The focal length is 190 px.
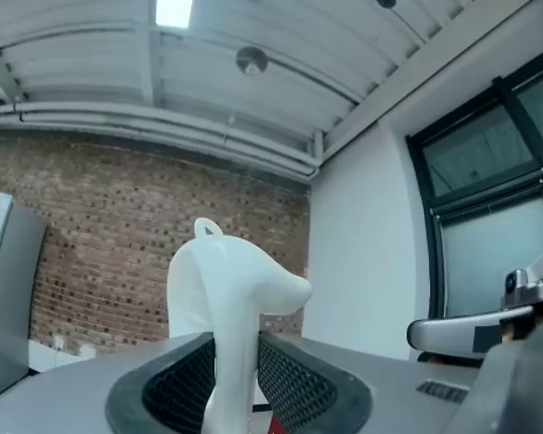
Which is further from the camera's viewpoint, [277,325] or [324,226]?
[324,226]

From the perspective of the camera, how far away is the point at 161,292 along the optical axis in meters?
1.26

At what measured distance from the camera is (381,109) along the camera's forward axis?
1.39 meters

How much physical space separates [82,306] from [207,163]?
5.703 feet

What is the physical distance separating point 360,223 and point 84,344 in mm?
2460

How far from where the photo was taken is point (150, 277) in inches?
49.41

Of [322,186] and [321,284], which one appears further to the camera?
[322,186]

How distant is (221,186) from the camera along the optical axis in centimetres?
178.4

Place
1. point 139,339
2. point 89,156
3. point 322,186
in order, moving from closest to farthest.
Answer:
point 139,339 < point 89,156 < point 322,186

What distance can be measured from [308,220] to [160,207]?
154.3 centimetres

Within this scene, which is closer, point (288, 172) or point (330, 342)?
point (330, 342)

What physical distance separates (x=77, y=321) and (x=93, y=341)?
212mm

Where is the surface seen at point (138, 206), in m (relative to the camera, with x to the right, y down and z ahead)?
(-1.130, -0.120, 1.364)

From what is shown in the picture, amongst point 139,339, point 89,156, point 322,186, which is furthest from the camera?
point 322,186

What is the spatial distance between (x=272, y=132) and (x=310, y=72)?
29.92 inches

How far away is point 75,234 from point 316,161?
230.1 cm

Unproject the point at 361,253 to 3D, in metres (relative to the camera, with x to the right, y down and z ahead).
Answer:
(0.705, 0.269, 1.414)

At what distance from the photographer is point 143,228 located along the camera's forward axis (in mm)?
1336

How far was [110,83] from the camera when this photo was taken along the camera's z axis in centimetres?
120.8

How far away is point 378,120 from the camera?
151.8 cm

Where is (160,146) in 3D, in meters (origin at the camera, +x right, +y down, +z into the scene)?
(-1.059, -0.726, 1.613)

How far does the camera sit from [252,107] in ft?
5.60

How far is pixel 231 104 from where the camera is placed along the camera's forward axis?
166.4cm
